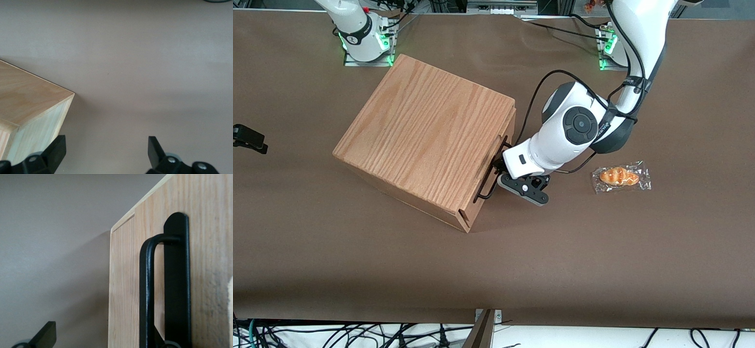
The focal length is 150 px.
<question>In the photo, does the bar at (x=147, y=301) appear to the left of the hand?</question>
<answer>No.</answer>
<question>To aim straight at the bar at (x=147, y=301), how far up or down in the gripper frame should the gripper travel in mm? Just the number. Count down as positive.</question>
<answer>-39</answer>
